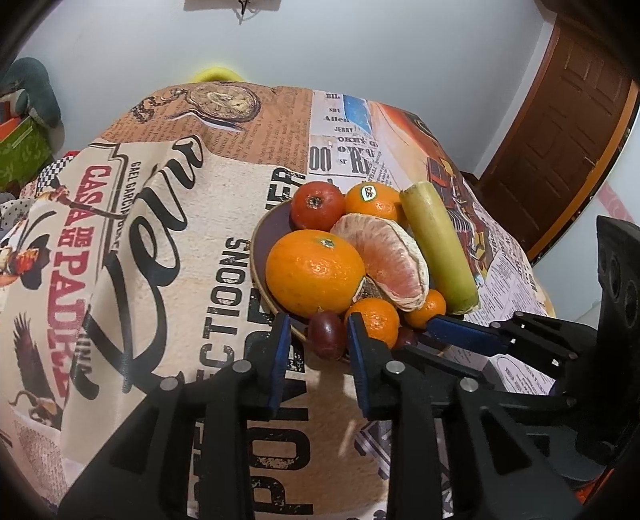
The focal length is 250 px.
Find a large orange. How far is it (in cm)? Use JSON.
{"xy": [314, 269], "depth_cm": 13.6}
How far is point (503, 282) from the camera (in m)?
0.25
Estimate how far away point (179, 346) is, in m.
0.13
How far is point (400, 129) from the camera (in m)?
0.40
